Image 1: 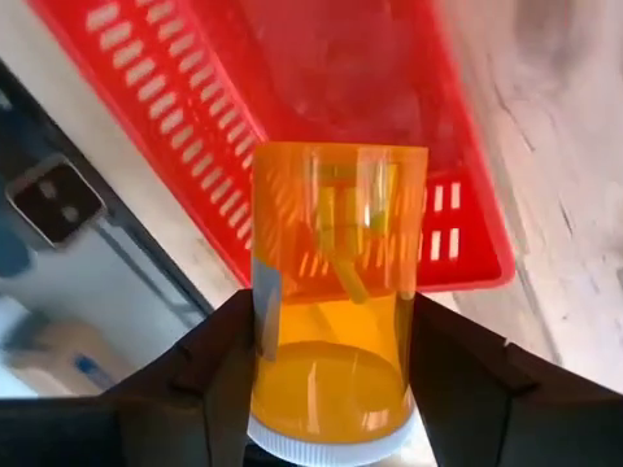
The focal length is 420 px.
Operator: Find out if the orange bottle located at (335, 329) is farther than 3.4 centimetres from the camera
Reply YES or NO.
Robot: YES
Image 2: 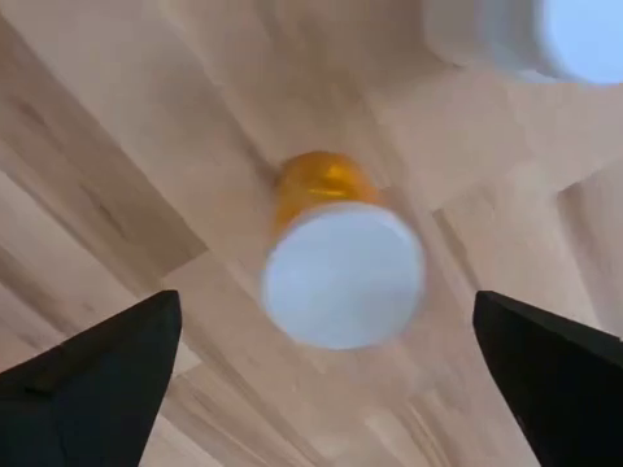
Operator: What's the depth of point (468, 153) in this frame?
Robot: Looks like 17.4 centimetres.
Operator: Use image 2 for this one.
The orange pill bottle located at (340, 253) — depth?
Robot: Its depth is about 11.4 centimetres.
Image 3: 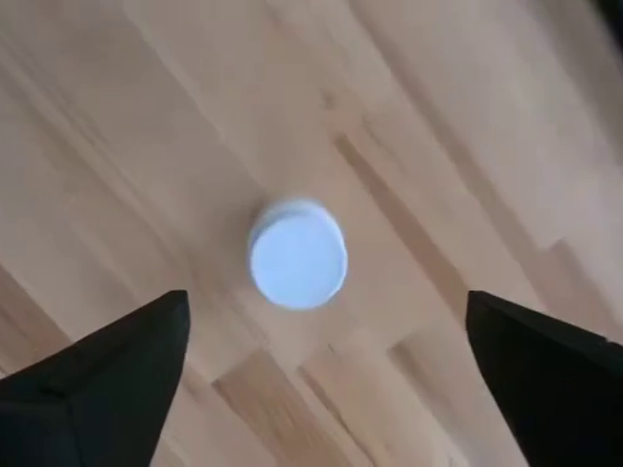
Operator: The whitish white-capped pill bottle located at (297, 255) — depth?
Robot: That's 15.4 centimetres.
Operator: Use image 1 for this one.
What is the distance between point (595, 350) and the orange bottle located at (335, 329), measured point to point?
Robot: 21.8 centimetres or so.
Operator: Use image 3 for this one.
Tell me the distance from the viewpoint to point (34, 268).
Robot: 21.8 centimetres, roughly.
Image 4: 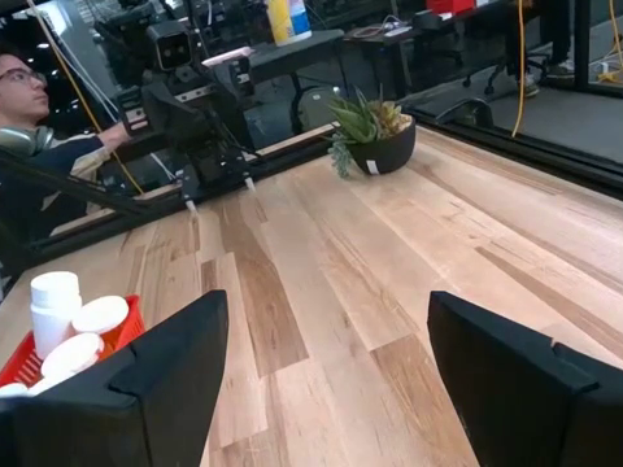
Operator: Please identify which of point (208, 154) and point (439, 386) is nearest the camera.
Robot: Point (439, 386) is closest.
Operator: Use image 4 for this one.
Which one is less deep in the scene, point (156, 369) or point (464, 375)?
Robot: I'd say point (156, 369).
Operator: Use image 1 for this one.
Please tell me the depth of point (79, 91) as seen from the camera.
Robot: That's 22.2 centimetres.
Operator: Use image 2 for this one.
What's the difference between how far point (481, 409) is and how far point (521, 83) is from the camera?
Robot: Point (481, 409) is 8.9 centimetres farther back.
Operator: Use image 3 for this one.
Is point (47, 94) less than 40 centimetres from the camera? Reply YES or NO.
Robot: YES
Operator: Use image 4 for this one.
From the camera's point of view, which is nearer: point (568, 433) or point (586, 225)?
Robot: Point (568, 433) is nearer the lens.
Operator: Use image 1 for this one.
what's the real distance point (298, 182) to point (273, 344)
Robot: Roughly 3.4 centimetres in a straight line.
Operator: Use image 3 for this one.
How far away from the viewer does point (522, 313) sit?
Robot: Maybe 9.1 centimetres.
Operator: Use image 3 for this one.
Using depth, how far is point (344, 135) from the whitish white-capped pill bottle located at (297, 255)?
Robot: The distance is about 8.8 centimetres.
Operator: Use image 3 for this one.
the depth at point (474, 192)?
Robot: Looks like 22.6 centimetres.
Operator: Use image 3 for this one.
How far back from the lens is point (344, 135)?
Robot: Roughly 21.6 centimetres.
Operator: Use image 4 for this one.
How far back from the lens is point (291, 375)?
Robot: 32.9 centimetres, roughly.
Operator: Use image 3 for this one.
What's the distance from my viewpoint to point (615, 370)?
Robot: 6.7 centimetres, roughly.
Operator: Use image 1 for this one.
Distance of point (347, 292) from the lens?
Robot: Around 8.5 centimetres.
